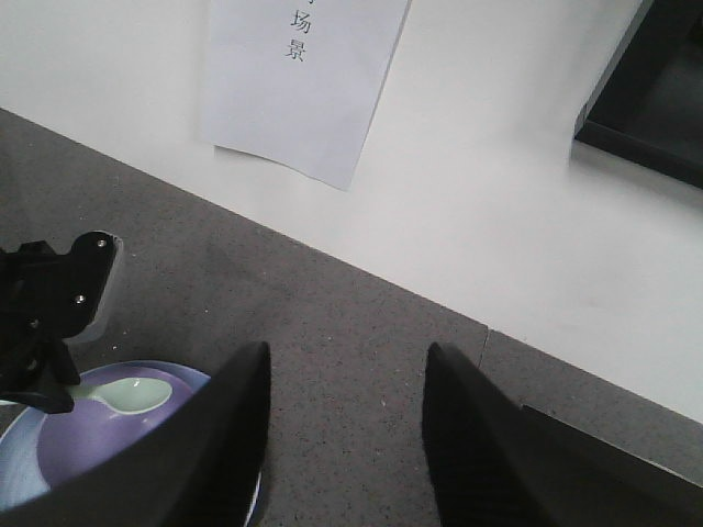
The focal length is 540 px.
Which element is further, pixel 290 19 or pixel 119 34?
pixel 119 34

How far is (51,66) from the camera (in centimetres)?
77.5

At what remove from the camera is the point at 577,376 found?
27.41 inches

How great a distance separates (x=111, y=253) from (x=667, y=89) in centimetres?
45.3

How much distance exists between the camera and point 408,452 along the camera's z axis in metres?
0.563

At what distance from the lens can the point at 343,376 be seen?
2.025 feet

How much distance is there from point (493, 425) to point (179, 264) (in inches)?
25.75

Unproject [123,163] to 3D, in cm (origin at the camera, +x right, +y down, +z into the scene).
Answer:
(-34.6, -12.6, 82.1)

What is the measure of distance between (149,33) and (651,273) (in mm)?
659

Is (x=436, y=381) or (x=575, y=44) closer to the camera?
(x=436, y=381)

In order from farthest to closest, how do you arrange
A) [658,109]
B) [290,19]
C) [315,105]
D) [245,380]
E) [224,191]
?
[224,191] → [315,105] → [290,19] → [658,109] → [245,380]

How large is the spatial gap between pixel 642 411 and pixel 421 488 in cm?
32.2

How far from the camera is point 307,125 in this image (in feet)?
2.168

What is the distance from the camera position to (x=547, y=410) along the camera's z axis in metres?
0.645

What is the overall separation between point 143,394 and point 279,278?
0.823ft

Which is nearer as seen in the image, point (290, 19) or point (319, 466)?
point (319, 466)

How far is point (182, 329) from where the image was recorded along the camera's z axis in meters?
0.617

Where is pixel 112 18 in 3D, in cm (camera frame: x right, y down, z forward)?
(-30.5, -29.0, 69.3)

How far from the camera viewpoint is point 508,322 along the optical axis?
2.346ft

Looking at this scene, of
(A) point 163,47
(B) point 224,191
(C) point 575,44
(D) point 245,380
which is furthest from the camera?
(B) point 224,191

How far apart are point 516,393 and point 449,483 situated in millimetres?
599

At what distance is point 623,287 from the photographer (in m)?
0.628

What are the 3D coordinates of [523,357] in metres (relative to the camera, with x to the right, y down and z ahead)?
(0.218, 0.142, 0.701)
